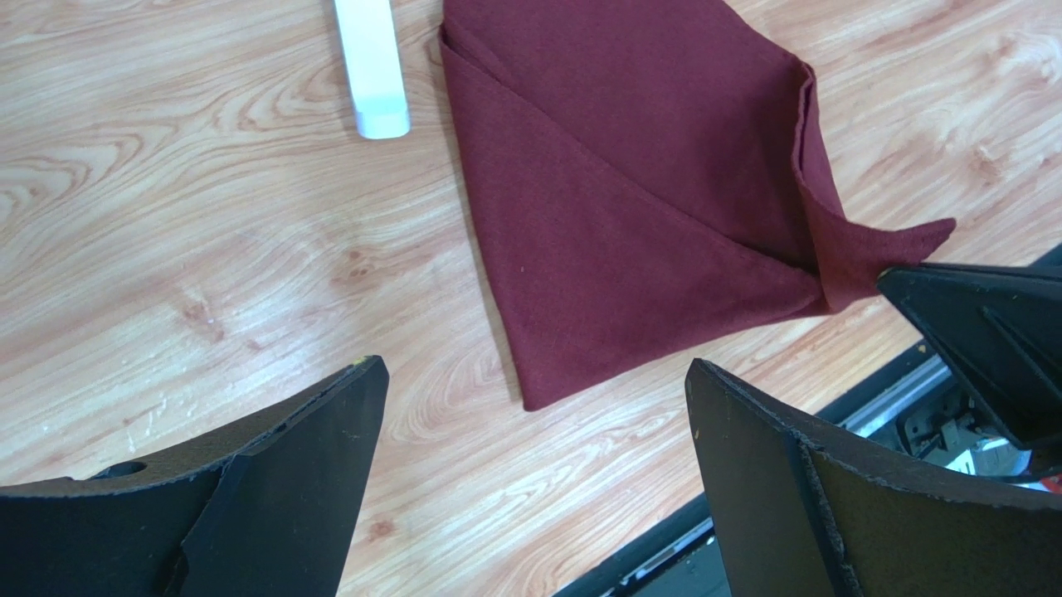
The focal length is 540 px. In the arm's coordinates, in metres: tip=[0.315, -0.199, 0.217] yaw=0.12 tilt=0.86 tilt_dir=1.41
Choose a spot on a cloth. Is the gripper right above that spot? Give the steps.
Cloth: pixel (665, 233)
Spot straight below the gripper: (441, 315)
Gap right in the image ≈ 0.161 m
Gap up in the image ≈ 0.056 m
Image right, in the arm's axes = (cos(yaw), sin(yaw)) = (cos(0.12), sin(0.12)) = (0.993, 0.120)
Image up, in the arm's axes = (-sin(yaw), cos(yaw)) = (-0.120, 0.993)
Move = gap right × image right + gap up × image up = 0.161 × (0.993, 0.120) + 0.056 × (-0.120, 0.993) = (0.153, 0.075) m
Target = tip + move = (0.315, -0.199) + (0.153, 0.075) = (0.468, -0.124) m
Distance to move = √(0.153² + 0.075²) = 0.170 m
Lined up (within 0.02 m)? 0.170 ≥ 0.02, so no
